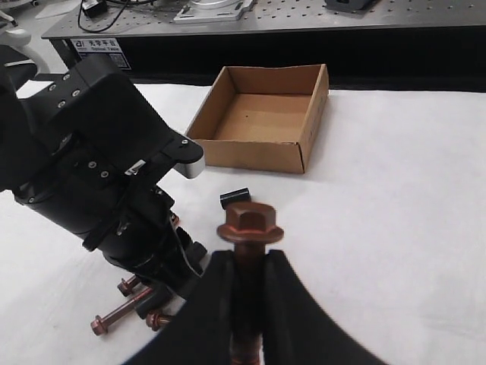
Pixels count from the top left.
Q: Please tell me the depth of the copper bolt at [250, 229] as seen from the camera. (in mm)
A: 106 millimetres.
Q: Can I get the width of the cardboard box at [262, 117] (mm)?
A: 156 millimetres.
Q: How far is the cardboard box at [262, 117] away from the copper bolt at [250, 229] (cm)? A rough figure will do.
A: 41 centimetres.
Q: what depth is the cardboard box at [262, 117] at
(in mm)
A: 505 millimetres.
